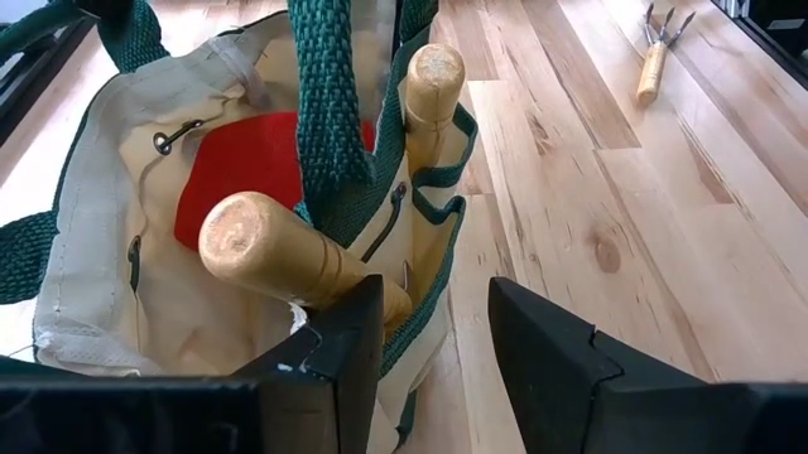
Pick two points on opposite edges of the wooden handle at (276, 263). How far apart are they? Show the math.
Real size ≈ 1.6 cm
Endpoints: (258, 290), (304, 224)
Size in the image = √((304 − 258)² + (290 − 224)²) = 80 px
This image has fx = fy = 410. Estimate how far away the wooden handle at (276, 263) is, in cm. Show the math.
Depth = focal length × real size / size in the image = 410 × 1.6 / 80 = 8.2 cm
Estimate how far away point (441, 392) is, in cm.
22.5
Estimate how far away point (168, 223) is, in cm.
16.7
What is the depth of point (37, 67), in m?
0.39
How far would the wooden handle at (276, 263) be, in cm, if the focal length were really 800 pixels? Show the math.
Depth = focal length × real size / size in the image = 800 × 1.6 / 80 = 16.0 cm
